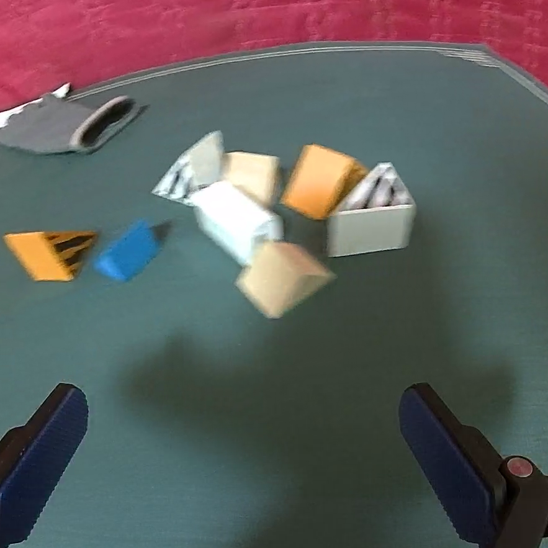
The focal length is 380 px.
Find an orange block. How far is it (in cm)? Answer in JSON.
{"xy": [320, 180], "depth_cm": 21.7}
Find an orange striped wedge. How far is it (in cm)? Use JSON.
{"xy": [51, 254], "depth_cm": 19.4}
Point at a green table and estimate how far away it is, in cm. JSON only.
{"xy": [243, 458], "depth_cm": 13.8}
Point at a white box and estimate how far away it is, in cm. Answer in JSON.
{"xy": [372, 222], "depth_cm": 18.1}
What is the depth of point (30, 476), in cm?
6.9
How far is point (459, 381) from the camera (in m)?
0.143
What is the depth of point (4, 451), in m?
0.068
